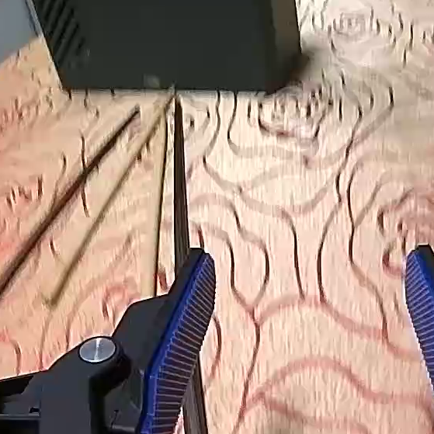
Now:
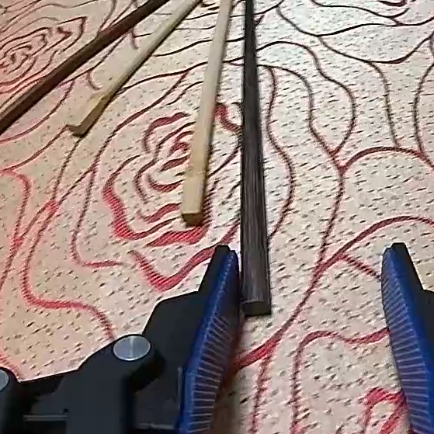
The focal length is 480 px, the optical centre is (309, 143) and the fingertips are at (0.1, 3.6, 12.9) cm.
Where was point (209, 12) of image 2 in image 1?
[145, 168]
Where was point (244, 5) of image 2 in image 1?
[174, 159]
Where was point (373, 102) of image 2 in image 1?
[283, 254]
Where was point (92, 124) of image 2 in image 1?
[60, 293]
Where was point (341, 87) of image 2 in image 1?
[257, 241]
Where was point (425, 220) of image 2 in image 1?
[325, 360]
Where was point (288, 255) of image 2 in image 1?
[219, 399]
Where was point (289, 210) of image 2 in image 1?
[218, 362]
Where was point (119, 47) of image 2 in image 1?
[74, 213]
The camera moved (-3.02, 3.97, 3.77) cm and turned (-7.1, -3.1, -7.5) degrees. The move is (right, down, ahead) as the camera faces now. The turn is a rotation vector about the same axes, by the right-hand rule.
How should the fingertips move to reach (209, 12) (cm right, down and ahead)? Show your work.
In image 1: (145, 168)
Lens distortion: too large to triangulate
Depth by eye ~ 25.0 cm
Right of the camera ~ -5.5 cm
Down from the camera ~ -7.1 cm
Offset = (right, down, depth) - fingertips = (-5.5, -7.1, 25.0) - (0.1, 3.6, 12.9) = (-5.6, -10.7, 12.1) cm
If I closed now, would that point be between the fingertips? no
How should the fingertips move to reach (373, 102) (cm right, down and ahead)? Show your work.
In image 1: (283, 254)
Lens distortion: small
Corrected for the turn = (283, 254) rotated by (7.1, 3.1, 7.5) degrees = (299, 190)
Parallax in y = 190 - 102 = 88 px
Pixels from centre = 190 - 143 = 47 px
Depth = (focal length * move down - pixels from centre * move ahead) / parallax = (480 * 3.97 - 47 * 3.77) / 88 = (1905.6 - 177.19) / 88 = 1728.41 / 88 = 19.6 cm
Right of the camera = (x - centre x) * depth / focal length = (373 - 309) * 19.6 / 480 = 2.6 cm
Down from the camera = (y - centre y) * depth / focal length = (102 - 143) * 19.6 / 480 = -1.7 cm
Offset = (right, down, depth) - fingertips = (2.6, -1.7, 19.6) - (0.1, 3.6, 12.9) = (2.5, -5.3, 6.7) cm
If I closed now, would that point be between the fingertips? no
